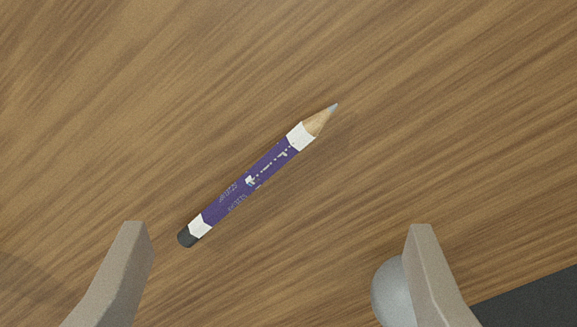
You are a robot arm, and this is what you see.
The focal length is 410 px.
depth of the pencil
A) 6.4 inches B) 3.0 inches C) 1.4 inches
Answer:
A)
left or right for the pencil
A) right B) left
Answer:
B)
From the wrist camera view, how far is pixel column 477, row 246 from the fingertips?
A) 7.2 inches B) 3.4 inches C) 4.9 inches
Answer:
C)
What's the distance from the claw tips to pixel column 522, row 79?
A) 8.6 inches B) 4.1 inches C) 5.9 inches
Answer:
B)
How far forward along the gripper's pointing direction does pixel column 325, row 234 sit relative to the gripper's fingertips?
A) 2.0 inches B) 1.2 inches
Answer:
A)
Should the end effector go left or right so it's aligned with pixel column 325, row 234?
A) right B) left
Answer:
A)
